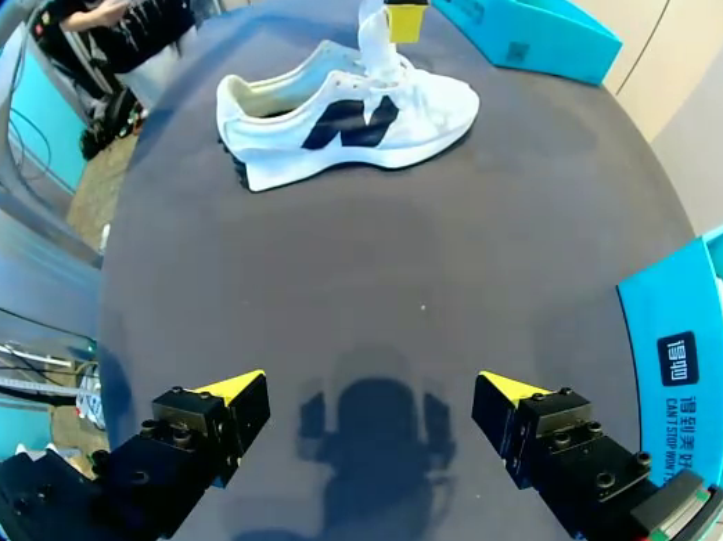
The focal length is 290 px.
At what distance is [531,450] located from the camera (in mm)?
64

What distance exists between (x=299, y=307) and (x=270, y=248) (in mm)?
69

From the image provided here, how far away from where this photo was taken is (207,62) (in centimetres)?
43.1

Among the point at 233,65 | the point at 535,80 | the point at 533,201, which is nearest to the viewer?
the point at 533,201

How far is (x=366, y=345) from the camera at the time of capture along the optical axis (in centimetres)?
24.5

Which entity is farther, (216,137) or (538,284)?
(216,137)

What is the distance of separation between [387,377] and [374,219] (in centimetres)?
14.9

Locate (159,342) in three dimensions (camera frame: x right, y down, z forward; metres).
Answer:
(-0.216, 0.076, 0.251)

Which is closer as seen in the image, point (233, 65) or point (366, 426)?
point (366, 426)

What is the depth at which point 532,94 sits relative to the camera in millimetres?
353

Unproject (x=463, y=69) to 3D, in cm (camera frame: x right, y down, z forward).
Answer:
(16.3, -32.9, 37.2)

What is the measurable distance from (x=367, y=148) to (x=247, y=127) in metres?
0.122

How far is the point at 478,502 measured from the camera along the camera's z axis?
188 mm

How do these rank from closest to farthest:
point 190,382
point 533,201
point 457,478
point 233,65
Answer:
point 457,478 < point 190,382 < point 533,201 < point 233,65

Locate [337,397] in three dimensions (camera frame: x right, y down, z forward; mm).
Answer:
(-21, 108, 231)

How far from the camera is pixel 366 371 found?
237mm

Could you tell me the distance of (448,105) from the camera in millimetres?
271

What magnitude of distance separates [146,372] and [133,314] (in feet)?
0.232

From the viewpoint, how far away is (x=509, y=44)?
332 millimetres

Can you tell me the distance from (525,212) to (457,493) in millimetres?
295

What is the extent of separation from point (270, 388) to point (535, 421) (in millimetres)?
221

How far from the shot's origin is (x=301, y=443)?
0.218 metres

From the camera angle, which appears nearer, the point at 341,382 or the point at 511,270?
the point at 341,382
